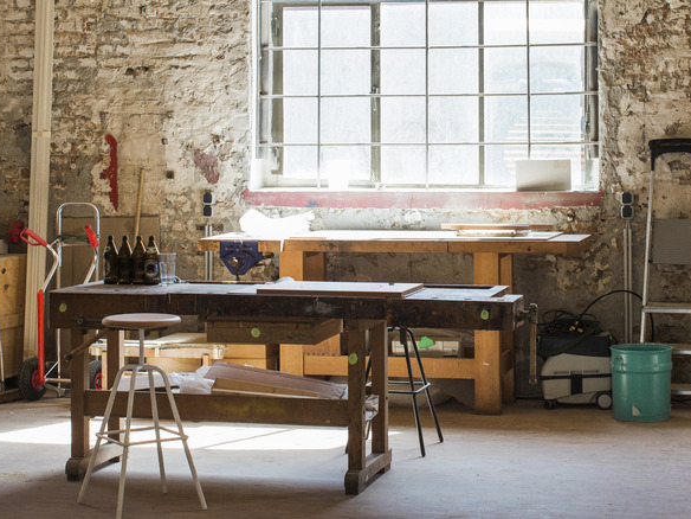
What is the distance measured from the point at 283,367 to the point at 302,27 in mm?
2346

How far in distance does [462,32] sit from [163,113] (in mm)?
2032

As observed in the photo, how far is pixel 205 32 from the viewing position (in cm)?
704

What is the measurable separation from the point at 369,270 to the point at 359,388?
249cm

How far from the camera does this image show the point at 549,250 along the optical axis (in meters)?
5.91

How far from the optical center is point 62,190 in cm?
722

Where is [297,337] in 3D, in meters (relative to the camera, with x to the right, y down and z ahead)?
(-0.19, 0.31, 4.33)

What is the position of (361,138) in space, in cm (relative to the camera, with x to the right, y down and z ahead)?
(11, -81, 714)

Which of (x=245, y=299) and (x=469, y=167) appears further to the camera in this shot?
(x=469, y=167)

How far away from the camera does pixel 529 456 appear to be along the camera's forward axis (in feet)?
16.8

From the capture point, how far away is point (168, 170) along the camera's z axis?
23.3 feet

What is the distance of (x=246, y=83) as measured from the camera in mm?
7006

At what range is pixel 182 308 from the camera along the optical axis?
445 cm

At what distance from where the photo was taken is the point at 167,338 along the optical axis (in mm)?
6622

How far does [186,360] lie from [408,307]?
245cm

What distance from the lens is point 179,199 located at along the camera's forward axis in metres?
7.09

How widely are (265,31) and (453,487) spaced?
12.3 ft

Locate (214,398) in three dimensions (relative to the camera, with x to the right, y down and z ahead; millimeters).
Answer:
(-566, 602, 4605)

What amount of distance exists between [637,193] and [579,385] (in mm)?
1260

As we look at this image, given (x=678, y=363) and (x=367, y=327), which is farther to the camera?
(x=678, y=363)

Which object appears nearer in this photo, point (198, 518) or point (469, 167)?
point (198, 518)
